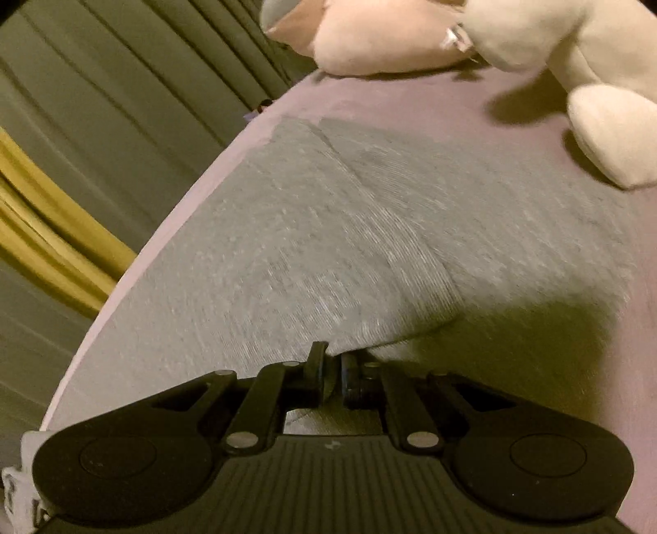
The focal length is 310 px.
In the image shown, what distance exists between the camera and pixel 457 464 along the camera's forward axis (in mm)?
47

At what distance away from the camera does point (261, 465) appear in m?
0.049

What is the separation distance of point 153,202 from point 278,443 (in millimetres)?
991

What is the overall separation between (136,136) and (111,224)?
0.280 m

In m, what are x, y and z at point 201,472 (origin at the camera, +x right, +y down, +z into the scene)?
(-0.024, 0.035, 0.044)

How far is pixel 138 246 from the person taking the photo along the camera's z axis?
823 mm

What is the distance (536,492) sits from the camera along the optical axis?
0.034 metres

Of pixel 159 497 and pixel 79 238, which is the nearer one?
pixel 159 497

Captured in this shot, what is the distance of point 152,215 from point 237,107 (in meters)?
0.464

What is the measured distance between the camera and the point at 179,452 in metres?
0.048

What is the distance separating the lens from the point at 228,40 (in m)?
0.751

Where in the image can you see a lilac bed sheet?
(410, 102)

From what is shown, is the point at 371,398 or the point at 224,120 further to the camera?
the point at 224,120

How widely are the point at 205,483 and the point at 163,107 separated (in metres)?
1.028

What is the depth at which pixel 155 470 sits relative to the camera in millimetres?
41

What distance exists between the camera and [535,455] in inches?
1.72

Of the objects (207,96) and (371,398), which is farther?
(207,96)

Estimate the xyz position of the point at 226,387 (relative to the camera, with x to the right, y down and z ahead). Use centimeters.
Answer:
(-3.0, 3.0, 7.8)

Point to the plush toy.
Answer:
(582, 82)
